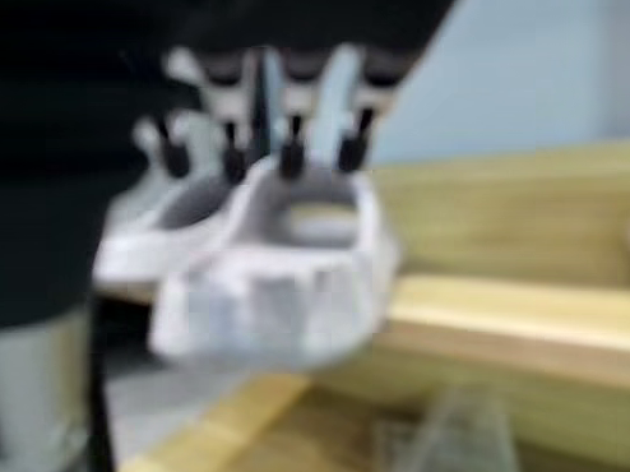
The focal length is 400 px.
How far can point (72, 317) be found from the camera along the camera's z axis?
0.110 meters

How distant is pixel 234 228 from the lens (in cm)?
24.2

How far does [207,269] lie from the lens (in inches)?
8.38

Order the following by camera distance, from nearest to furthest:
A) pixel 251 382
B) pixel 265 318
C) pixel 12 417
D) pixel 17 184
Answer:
pixel 17 184 < pixel 12 417 < pixel 265 318 < pixel 251 382

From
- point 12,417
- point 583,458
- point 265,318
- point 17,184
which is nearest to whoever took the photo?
point 17,184

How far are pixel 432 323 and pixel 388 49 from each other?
0.164 meters

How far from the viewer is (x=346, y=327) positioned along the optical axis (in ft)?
0.657

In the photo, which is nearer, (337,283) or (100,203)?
(100,203)

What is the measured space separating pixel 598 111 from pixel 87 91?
1.886 ft

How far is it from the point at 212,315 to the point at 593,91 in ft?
1.676

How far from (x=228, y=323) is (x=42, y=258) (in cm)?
11.5

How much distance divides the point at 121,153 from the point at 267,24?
0.129 feet

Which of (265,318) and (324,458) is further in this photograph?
(324,458)

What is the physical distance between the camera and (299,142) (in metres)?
0.149

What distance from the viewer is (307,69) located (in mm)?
117

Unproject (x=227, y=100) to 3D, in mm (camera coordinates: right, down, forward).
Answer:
(-28, -43, 127)

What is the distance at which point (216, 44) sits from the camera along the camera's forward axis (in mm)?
83

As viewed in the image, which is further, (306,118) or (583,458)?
(583,458)

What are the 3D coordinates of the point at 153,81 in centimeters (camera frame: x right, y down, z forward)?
(-2.6, -2.5, 6.4)

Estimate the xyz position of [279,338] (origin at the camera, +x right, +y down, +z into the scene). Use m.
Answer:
(-0.017, 0.050, 0.192)

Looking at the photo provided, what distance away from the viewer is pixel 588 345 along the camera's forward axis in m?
0.195

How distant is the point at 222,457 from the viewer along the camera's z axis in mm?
489

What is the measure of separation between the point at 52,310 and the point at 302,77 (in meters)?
0.097
